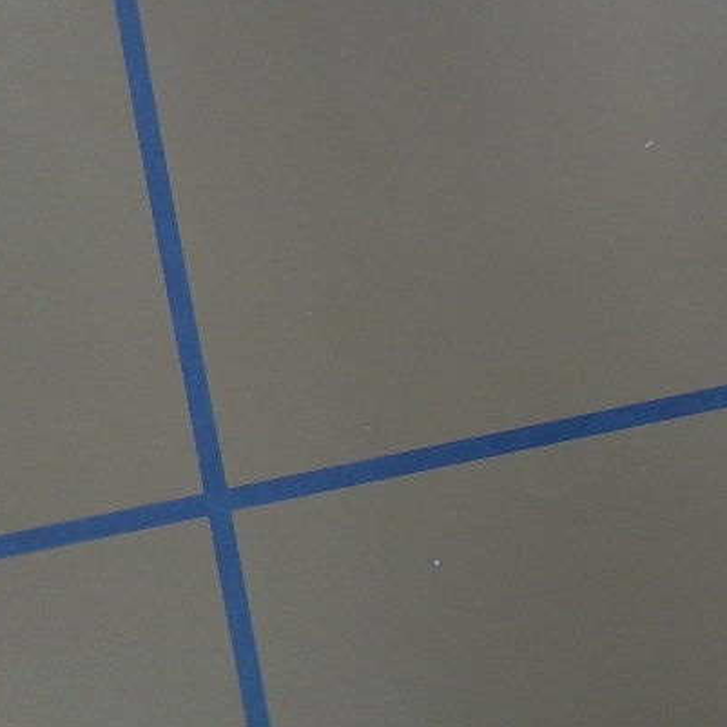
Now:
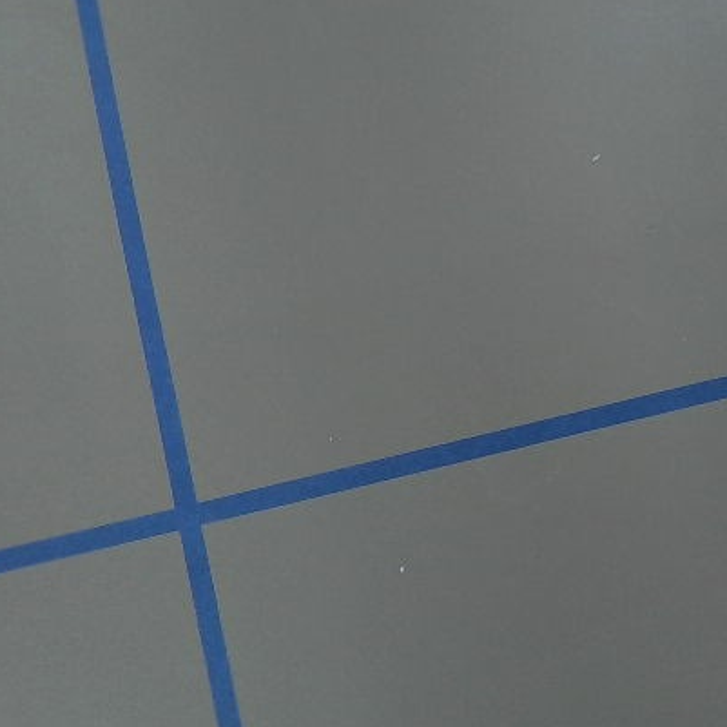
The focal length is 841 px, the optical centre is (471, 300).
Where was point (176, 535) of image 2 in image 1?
[205, 521]
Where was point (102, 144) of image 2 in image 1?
[135, 114]
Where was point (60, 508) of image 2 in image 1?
[86, 490]
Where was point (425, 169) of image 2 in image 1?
[470, 150]
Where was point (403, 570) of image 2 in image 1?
[437, 564]
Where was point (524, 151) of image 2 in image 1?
[574, 134]
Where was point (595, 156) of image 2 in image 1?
[647, 142]
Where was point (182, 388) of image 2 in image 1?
[213, 371]
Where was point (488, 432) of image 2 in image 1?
[528, 425]
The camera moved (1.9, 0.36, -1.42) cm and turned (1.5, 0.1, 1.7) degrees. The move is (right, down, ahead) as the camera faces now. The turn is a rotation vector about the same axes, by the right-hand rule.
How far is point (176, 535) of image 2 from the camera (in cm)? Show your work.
In image 1: (205, 521)
Lens distortion: small
Without the rotation = (205, 521) rotated by (-1.5, -0.1, -1.7) degrees = (208, 553)
Parallax in x = 208 − 176 = 32 px
Pixels from centre = 208 − 471 = -263 px
Depth = (focal length × move right − pixels from centre × move ahead) / parallax = (841 × 1.9 − (-263) × (-1.42)) / 32 = (1597.9 − 373.46) / 32 = 1224.44 / 32 = 38.3 cm
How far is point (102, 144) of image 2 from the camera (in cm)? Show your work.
In image 1: (135, 114)
Lens distortion: small
Without the rotation = (135, 114) rotated by (-1.5, -0.1, -1.7) degrees = (130, 147)
Parallax in x = 130 − 102 = 28 px
Pixels from centre = 130 − 471 = -341 px
Depth = (focal length × move right − pixels from centre × move ahead) / parallax = (841 × 1.9 − (-341) × (-1.42)) / 28 = (1597.9 − 484.22) / 28 = 1113.68 / 28 = 39.8 cm
